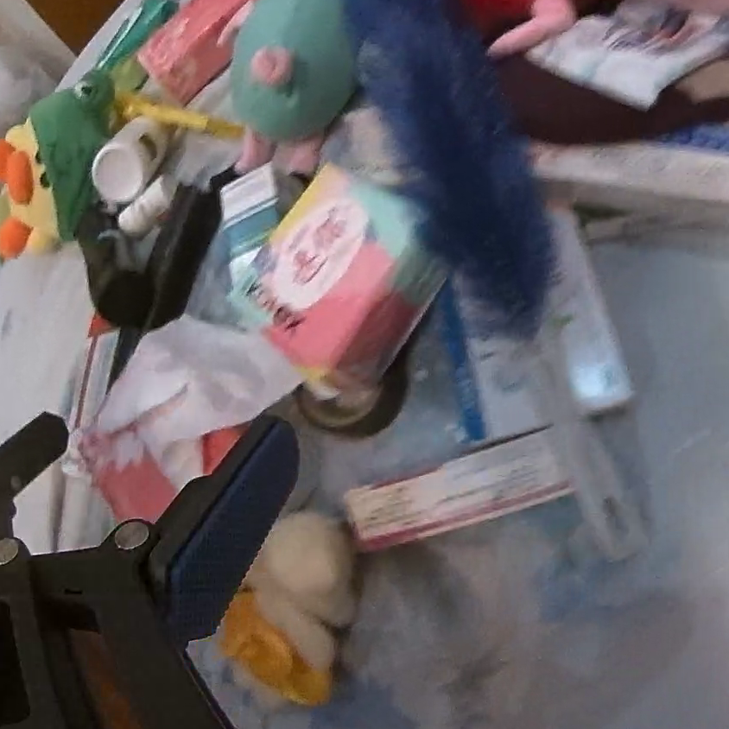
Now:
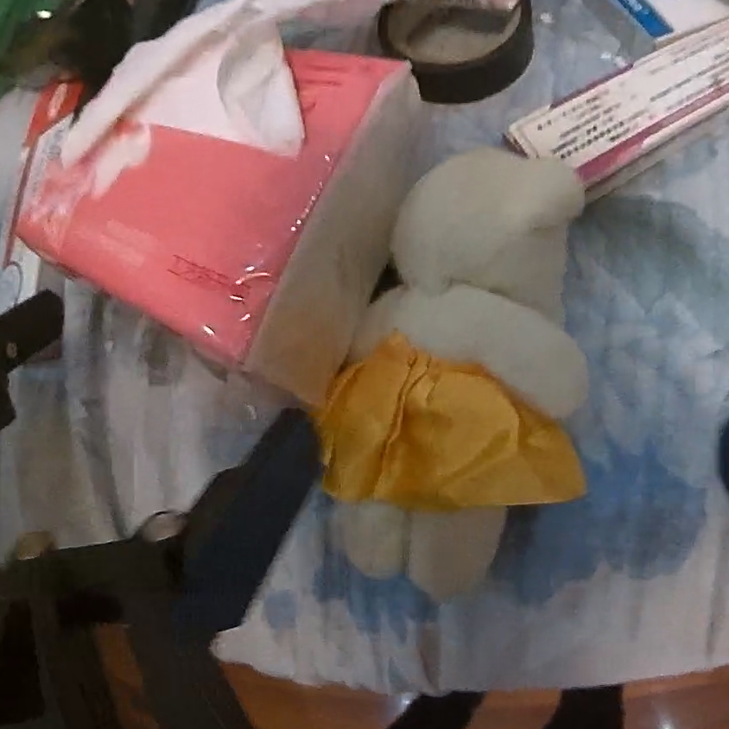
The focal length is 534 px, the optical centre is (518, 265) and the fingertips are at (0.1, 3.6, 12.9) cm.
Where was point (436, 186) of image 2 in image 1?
[281, 534]
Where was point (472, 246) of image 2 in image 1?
[288, 580]
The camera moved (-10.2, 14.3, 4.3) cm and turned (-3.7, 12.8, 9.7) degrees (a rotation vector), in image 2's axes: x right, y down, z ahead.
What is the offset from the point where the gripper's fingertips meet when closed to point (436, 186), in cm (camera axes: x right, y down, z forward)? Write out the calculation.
In image 1: (281, 534)
Lens distortion: too large to triangulate
Estimated depth: about 11.8 cm
Right of the camera = (x - centre x) * depth / focal length = (436 - 518) * 11.8 / 534 = -1.8 cm
Down from the camera = (y - centre y) * depth / focal length = (186 - 265) * 11.8 / 534 = -1.7 cm
From the fingertips = (right, down, depth) - fingertips = (-1.8, -1.7, 11.8) - (0.1, 3.6, 12.9) = (-1.9, -5.3, -1.1) cm
Is that point where the fingertips would close? no
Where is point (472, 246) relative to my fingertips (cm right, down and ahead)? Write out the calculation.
In image 1: (288, 580)
Lens distortion: too large to triangulate
Estimated depth: about 11.4 cm
Right of the camera = (x - centre x) * depth / focal length = (472 - 518) * 11.4 / 534 = -1.0 cm
Down from the camera = (y - centre y) * depth / focal length = (246 - 265) * 11.4 / 534 = -0.4 cm
From the fingertips = (right, down, depth) - fingertips = (-1.0, -0.4, 11.4) - (0.1, 3.6, 12.9) = (-1.1, -4.0, -1.5) cm
Is that point where the fingertips would close? no
